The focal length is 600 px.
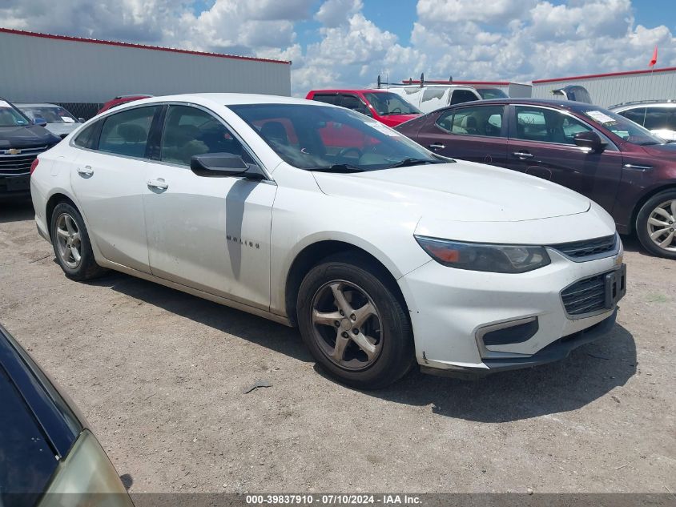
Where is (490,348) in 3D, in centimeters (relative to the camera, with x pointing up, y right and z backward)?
(-46, 75, -293)

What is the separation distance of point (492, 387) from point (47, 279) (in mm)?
4017

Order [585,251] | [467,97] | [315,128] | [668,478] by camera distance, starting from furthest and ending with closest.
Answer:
[467,97]
[315,128]
[585,251]
[668,478]

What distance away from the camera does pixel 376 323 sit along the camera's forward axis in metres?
3.20

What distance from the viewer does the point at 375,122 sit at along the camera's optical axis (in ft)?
15.4

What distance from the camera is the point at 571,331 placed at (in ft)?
10.0

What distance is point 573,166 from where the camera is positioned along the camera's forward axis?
6.47m

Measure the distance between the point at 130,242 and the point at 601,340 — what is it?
11.1 ft

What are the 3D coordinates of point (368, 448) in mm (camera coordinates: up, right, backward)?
(-914, 141, -2817)

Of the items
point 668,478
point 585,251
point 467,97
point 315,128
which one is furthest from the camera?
point 467,97

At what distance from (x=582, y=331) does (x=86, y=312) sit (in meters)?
3.48

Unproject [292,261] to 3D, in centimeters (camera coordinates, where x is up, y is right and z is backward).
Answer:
(-5, -26, -342)

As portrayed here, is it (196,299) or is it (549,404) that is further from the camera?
(196,299)

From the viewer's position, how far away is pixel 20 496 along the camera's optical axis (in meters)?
1.19

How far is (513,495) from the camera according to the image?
2.48 m

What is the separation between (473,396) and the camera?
130 inches

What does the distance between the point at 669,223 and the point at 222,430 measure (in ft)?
16.6

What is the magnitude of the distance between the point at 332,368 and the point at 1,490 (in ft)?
7.53

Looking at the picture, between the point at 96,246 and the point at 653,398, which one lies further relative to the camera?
the point at 96,246

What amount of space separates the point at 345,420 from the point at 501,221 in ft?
4.22

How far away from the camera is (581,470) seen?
263 cm

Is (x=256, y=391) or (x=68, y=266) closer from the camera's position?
(x=256, y=391)

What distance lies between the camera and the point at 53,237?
5.30 metres
